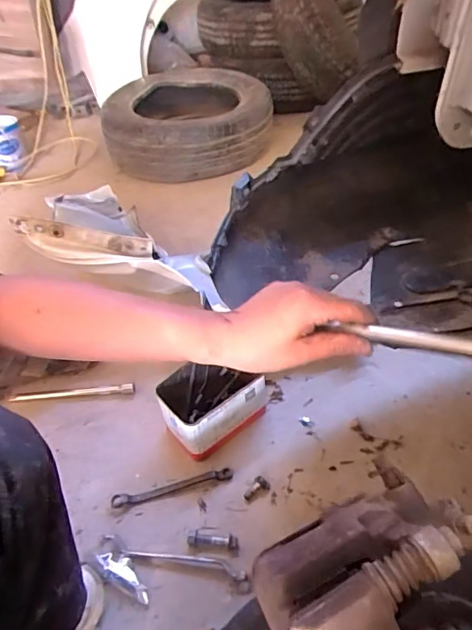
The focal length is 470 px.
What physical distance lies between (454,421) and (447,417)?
0.043 feet

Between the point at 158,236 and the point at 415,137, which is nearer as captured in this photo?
the point at 415,137

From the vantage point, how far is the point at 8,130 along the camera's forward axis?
162.2 cm

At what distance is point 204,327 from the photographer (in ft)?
1.323

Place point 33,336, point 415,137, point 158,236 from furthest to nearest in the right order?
point 158,236 > point 415,137 > point 33,336

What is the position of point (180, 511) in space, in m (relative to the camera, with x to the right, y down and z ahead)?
(-0.087, 0.308, 0.735)

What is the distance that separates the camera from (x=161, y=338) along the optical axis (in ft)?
1.335

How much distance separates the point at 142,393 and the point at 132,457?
132 millimetres

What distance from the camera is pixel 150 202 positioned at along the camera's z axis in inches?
59.41

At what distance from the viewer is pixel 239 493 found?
0.747 metres

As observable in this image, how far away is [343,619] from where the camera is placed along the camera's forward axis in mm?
230

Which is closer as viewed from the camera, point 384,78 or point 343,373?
point 384,78

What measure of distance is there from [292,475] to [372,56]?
658 millimetres

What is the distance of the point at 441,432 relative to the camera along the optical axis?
812 mm

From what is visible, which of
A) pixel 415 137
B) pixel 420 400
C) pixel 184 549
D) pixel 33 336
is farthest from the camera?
pixel 420 400

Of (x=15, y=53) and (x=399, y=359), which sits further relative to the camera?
(x=15, y=53)

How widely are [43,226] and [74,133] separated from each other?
1.230 m

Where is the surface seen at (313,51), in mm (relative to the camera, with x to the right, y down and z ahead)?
(263, -902, 1639)

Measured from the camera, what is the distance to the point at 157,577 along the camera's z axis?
2.179ft

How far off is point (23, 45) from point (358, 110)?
1.625 metres

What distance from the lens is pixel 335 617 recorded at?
0.756ft

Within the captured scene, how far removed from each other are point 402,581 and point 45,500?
0.951ft

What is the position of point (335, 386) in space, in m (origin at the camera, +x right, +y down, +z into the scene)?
(0.186, 0.135, 0.889)
